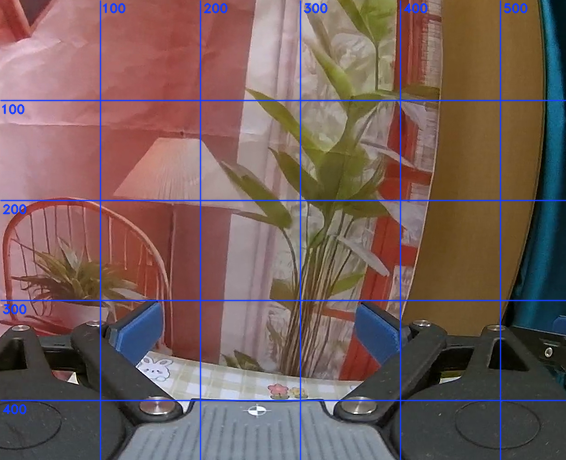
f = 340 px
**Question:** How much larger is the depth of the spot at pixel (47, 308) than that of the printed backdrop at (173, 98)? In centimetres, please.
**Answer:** 9.5 centimeters.

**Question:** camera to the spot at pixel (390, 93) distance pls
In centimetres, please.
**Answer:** 57.5 centimeters.

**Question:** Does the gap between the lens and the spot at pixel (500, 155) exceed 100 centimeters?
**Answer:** Nope.

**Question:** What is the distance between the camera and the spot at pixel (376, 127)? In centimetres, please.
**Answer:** 58.8 centimeters.

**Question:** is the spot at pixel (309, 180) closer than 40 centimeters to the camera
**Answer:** Nope.

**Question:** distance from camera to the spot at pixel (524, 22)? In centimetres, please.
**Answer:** 53.7 centimeters.

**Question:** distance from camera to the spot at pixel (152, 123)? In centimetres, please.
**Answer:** 53.9 centimeters.

